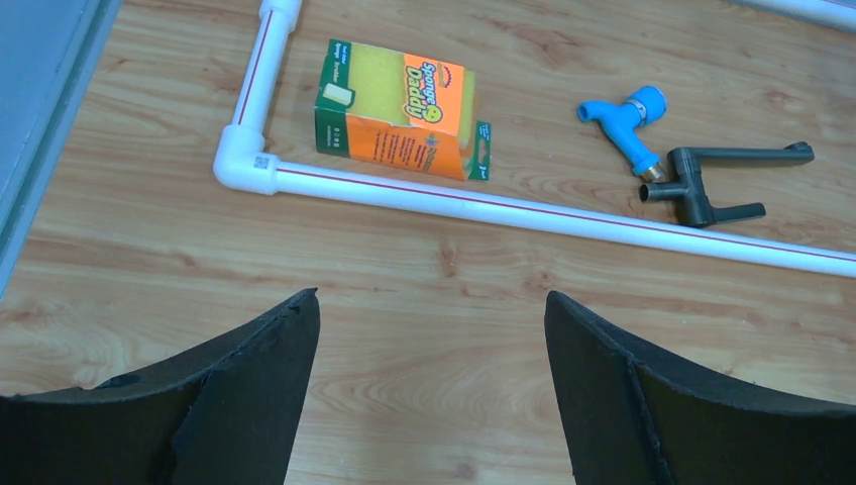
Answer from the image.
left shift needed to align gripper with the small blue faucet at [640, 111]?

No.

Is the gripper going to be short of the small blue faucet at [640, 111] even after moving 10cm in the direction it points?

Yes.

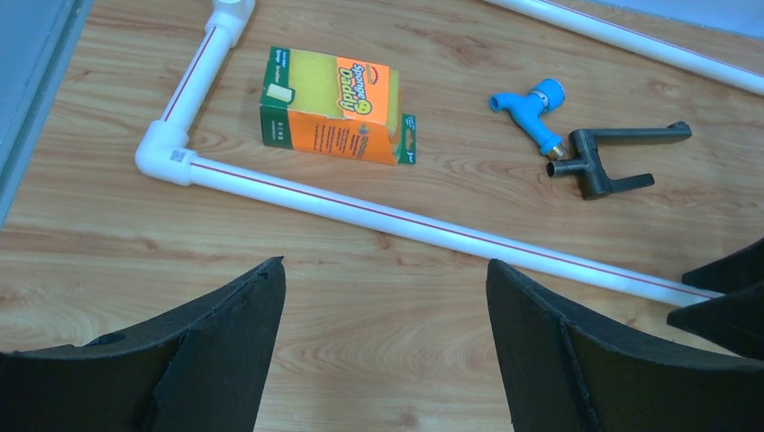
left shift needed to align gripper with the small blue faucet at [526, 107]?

No.

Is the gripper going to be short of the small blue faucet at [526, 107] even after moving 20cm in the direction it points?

Yes.

